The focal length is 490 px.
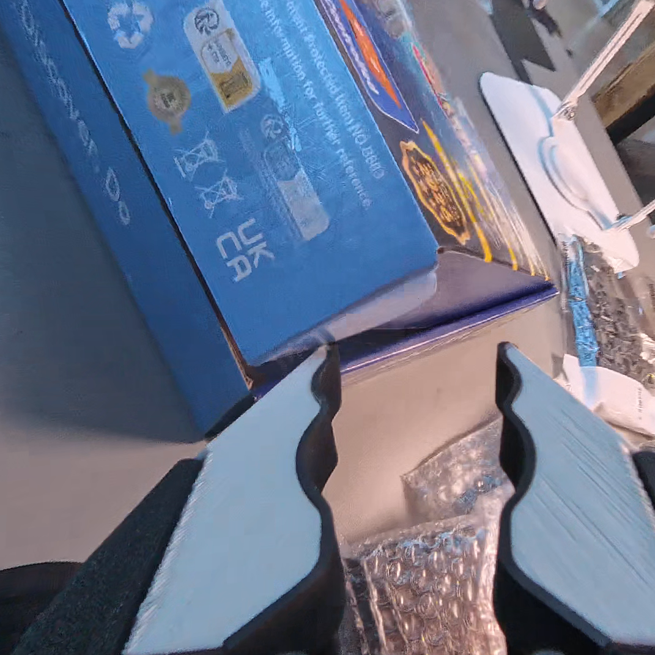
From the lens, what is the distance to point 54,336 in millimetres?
211

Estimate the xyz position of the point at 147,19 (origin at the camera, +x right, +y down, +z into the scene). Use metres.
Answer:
(-0.055, -0.098, 0.193)

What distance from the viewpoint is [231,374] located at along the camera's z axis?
0.602ft

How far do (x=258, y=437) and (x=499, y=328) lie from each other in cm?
28.5

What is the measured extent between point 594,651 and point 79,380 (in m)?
0.20

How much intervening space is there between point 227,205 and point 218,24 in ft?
0.18

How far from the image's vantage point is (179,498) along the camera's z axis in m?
0.09

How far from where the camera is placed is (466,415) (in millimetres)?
293

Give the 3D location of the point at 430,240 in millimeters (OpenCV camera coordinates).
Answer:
(32, -25, 147)

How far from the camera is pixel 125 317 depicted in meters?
0.23

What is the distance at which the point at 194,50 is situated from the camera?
18.4cm

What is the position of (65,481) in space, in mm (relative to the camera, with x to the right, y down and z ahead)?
(-89, 56, 188)

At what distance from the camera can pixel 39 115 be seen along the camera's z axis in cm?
25.2

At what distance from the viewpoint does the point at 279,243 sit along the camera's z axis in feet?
0.56

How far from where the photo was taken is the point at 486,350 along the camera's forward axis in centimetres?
33.0
